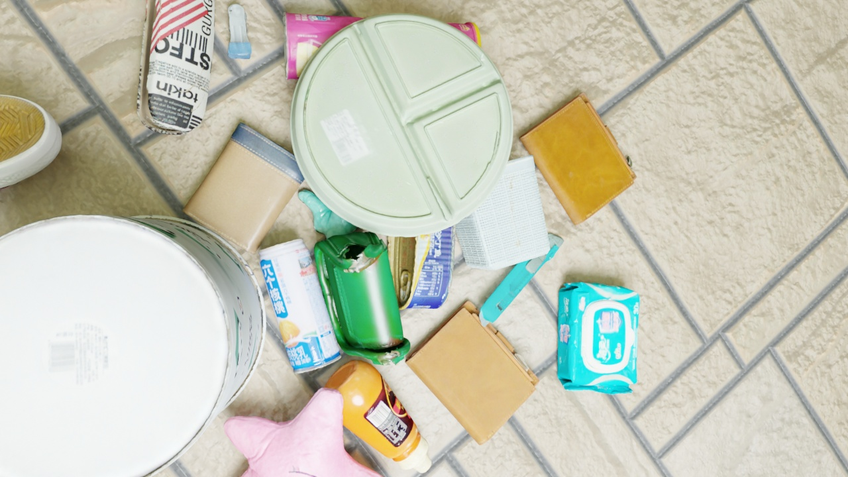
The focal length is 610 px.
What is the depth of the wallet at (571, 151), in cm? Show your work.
Edge pixels: (549, 116), (608, 204)
Actual span ~ 13.0 cm
Span in the image = sqrt((608 - 549)**2 + (204 - 116)**2) = 106 px
Depth = focal length * actual span / span in the image = 610 * 13.0 / 106 = 74.8 cm
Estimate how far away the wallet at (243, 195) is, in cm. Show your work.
Edge pixels: (277, 144), (218, 235)
Actual span ~ 11.5 cm
Span in the image = sqrt((277 - 218)**2 + (235 - 144)**2) = 108 px
Depth = focal length * actual span / span in the image = 610 * 11.5 / 108 = 65.0 cm
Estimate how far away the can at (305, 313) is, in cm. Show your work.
Edge pixels: (280, 243), (319, 368)
Actual span ~ 13.8 cm
Span in the image = sqrt((319 - 280)**2 + (368 - 243)**2) = 131 px
Depth = focal length * actual span / span in the image = 610 * 13.8 / 131 = 64.3 cm
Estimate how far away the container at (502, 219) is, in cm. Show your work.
Edge pixels: (509, 160), (529, 260)
Actual span ~ 11.4 cm
Span in the image = sqrt((529 - 509)**2 + (260 - 160)**2) = 102 px
Depth = focal length * actual span / span in the image = 610 * 11.4 / 102 = 68.2 cm
